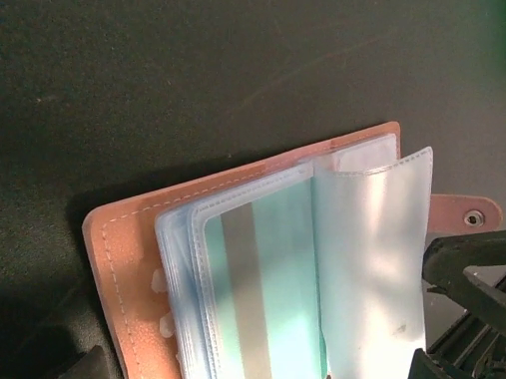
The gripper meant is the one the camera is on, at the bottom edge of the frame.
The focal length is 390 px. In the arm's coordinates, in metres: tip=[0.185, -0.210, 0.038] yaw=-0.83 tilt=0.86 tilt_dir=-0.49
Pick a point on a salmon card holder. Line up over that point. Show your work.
Salmon card holder: at (119, 229)
Spot straight below the gripper: (202, 345)
Offset right in the picture ≈ -0.019 m
Offset up in the picture ≈ 0.034 m
Picture right, in the arm's axes = (cos(yaw), sin(yaw)) = (cos(-0.83), sin(-0.83)) = (0.675, -0.738)
Picture up, in the arm's axes = (-sin(yaw), cos(yaw)) = (0.738, 0.675)
Move = offset right × picture right + offset up × picture up = -0.019 × (0.675, -0.738) + 0.034 × (0.738, 0.675) = (0.012, 0.037) m
New position = tip + move = (0.185, -0.210) + (0.012, 0.037) = (0.197, -0.173) m
Distance to move = √(0.012² + 0.037²) = 0.039 m
Lined up to begin with (within 0.02 m)? 0.039 ≥ 0.02, so no
